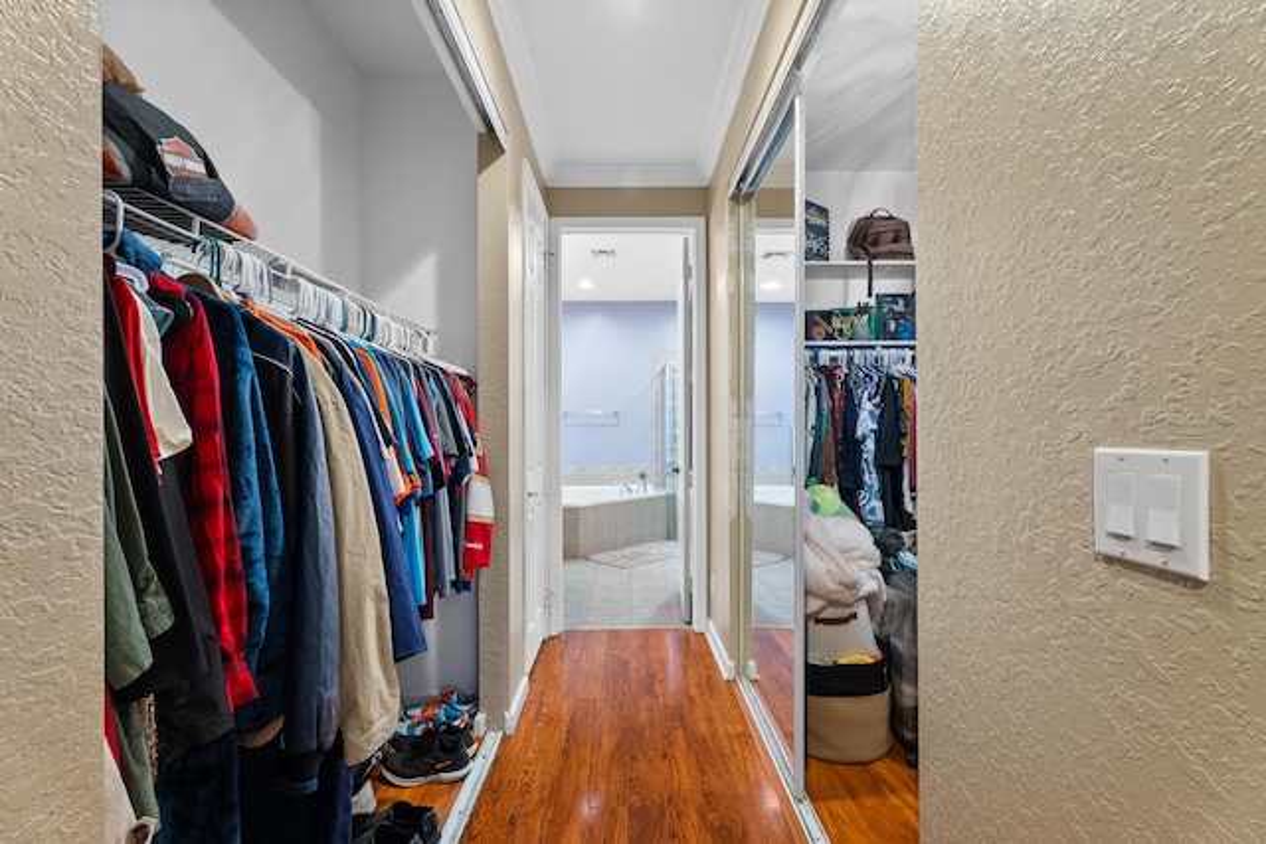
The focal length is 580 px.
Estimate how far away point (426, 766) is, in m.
1.994
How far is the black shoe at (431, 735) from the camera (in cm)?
203.7
